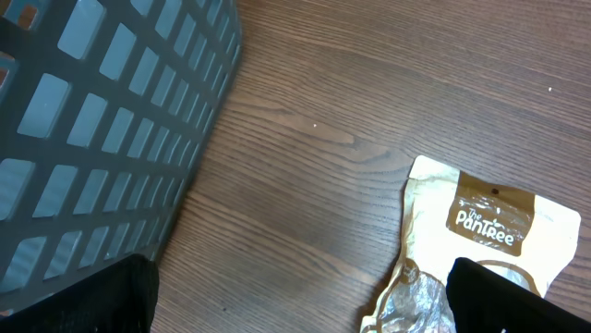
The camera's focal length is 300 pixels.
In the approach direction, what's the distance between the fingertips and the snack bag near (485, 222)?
Roughly 152 mm.
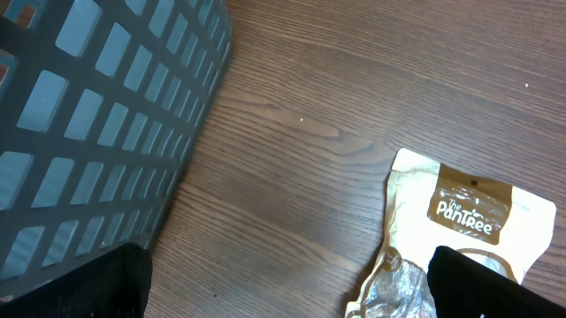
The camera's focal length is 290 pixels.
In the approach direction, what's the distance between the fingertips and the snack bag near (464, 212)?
Roughly 152 mm.
